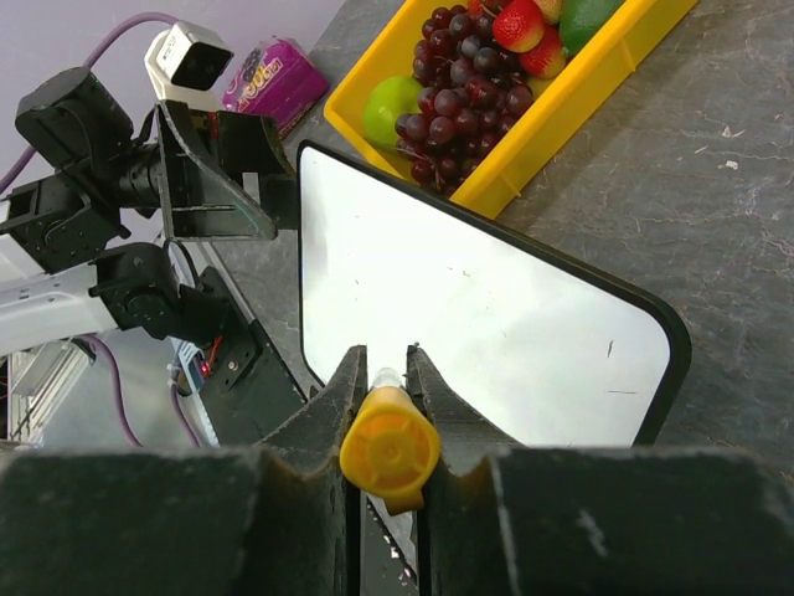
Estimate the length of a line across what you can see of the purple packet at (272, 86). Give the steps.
Actual span ≈ 11.2 cm
Opposite edges: (244, 61), (303, 114)
Apparent span = √((303 - 244)² + (114 - 61)²) = 79 px
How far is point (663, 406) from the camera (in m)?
0.176
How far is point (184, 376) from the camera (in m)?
0.620
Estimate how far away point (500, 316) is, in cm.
23.1
